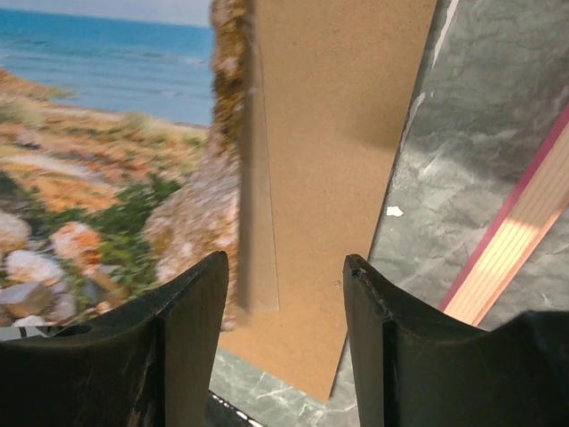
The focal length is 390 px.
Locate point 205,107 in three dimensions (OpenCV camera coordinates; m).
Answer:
(-0.043, -0.058, 0.211)

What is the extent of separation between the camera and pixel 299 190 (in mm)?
225

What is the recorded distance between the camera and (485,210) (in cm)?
18.3

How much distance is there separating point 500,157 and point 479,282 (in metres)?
0.06

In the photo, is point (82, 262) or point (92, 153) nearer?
point (92, 153)

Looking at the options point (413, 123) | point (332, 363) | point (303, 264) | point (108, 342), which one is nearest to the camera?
point (108, 342)

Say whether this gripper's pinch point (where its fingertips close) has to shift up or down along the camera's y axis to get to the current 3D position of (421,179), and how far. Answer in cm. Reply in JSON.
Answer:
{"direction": "up", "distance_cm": 3.5}

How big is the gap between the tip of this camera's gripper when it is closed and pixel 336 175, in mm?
77

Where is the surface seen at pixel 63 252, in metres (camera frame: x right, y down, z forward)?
(-0.139, 0.024, 0.248)

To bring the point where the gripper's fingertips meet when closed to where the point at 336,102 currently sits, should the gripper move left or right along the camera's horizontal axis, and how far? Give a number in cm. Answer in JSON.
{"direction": "right", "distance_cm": 2.6}

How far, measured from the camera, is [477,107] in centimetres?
16.7

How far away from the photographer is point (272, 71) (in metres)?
0.20

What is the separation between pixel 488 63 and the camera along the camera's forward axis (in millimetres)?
158

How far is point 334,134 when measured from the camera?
0.20 metres

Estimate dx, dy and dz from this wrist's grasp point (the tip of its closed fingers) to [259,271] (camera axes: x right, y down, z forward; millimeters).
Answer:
(-18, 22, 115)

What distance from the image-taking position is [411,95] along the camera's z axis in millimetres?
175

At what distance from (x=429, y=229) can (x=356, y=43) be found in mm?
100

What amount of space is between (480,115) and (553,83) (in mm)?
29

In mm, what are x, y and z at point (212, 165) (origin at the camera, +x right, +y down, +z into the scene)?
(-42, -28, 226)

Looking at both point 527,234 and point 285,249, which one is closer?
point 527,234

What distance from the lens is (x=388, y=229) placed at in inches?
8.38

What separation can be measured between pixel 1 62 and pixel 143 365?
208 millimetres

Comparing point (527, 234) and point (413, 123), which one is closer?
point (527, 234)

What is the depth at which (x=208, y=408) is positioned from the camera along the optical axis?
0.39m

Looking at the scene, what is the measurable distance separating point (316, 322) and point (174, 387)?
18.4 cm

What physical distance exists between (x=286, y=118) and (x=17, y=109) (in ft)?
0.47

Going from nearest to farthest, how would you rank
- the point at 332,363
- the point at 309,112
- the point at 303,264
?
the point at 309,112 → the point at 303,264 → the point at 332,363
